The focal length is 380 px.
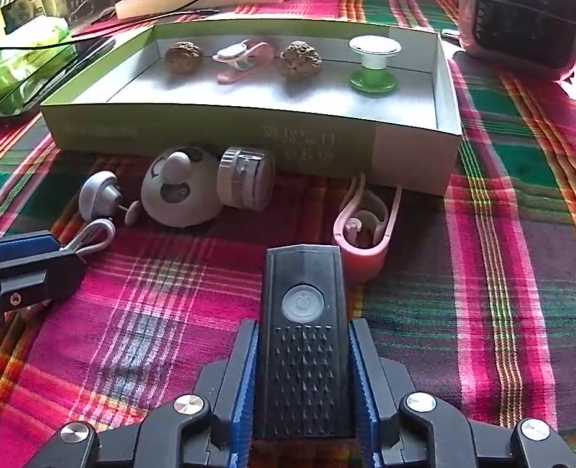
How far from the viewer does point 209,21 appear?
27.3 centimetres

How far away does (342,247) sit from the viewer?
0.133 metres

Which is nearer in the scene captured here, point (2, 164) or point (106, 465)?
point (106, 465)

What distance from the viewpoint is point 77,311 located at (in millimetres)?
140

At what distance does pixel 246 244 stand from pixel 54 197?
124 mm

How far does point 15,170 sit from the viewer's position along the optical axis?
0.707 feet

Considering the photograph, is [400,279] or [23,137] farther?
[23,137]

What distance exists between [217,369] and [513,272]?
124mm

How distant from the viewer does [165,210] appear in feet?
0.515

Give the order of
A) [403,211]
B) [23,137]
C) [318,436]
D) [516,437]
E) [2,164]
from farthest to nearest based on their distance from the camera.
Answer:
[23,137], [2,164], [403,211], [318,436], [516,437]

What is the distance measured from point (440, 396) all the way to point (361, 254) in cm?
5.6

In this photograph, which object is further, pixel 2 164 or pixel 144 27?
pixel 144 27

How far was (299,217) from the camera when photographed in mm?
168

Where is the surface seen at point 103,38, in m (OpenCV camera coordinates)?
(-0.209, -0.220, 0.354)

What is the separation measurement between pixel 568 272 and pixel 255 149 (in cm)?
15.2

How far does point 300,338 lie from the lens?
108mm

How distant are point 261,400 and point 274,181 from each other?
0.109 meters

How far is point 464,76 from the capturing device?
26.3 centimetres

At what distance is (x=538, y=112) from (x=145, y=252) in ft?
0.900

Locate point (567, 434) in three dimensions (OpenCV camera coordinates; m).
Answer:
(0.097, 0.070, 0.093)

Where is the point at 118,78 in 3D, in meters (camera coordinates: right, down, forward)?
(-0.134, -0.121, 0.261)

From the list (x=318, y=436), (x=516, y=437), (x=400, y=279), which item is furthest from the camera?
(x=400, y=279)

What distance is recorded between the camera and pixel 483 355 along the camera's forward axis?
4.66 inches
